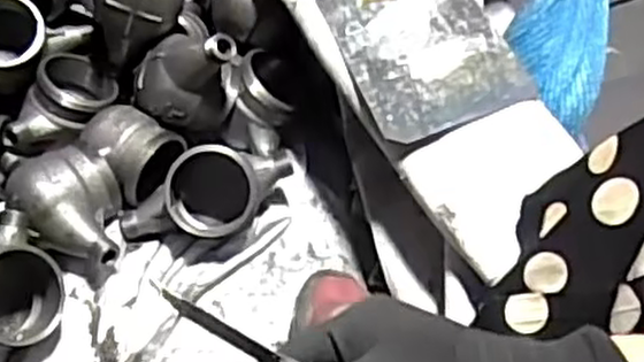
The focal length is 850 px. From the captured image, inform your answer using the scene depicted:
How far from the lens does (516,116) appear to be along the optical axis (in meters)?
0.643

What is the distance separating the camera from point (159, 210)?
753mm

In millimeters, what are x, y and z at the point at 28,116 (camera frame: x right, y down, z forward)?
(-274, -60, 773)

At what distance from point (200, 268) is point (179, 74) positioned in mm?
176

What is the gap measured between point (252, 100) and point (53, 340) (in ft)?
0.944

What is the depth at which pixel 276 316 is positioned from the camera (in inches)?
29.01

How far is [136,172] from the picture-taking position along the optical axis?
2.478 ft

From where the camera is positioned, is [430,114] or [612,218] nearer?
[612,218]

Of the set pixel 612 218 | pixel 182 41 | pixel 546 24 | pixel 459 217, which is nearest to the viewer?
pixel 612 218

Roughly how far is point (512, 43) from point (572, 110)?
0.071 meters

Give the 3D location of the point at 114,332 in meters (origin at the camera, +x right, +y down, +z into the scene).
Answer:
(-0.175, 0.128, 0.707)

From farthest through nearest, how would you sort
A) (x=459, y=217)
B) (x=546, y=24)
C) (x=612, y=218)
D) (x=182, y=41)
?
(x=182, y=41)
(x=546, y=24)
(x=459, y=217)
(x=612, y=218)

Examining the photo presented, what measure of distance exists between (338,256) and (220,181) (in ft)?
0.430

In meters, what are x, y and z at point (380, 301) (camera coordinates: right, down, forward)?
(0.026, 0.054, 0.385)

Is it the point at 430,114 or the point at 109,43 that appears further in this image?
the point at 109,43

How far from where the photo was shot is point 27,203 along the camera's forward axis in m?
0.706

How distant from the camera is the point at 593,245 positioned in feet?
1.592

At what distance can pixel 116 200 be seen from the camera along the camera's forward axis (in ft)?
2.497

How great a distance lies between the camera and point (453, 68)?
675 millimetres

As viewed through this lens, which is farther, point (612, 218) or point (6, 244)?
point (6, 244)

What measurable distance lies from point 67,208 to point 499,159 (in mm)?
358

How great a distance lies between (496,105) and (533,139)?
3.8 centimetres

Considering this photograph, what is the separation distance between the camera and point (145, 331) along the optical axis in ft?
2.317
